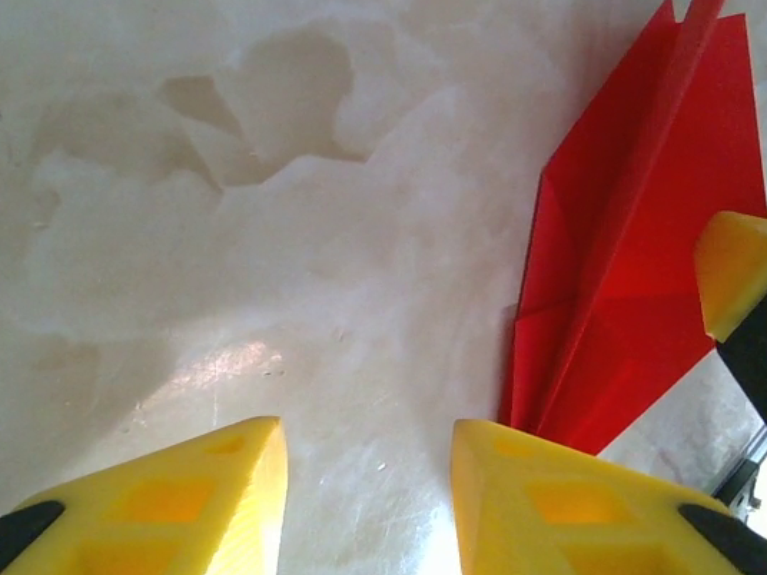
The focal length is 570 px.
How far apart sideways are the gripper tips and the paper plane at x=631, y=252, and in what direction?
Maybe 0.09 m to the right.
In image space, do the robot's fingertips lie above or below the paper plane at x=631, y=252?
The robot's fingertips appear below the paper plane at x=631, y=252 in the camera image.
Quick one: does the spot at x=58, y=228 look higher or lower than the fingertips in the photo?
In the photo, the spot at x=58, y=228 appears higher than the fingertips.
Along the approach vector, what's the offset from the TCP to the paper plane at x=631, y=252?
About 0.09 m.
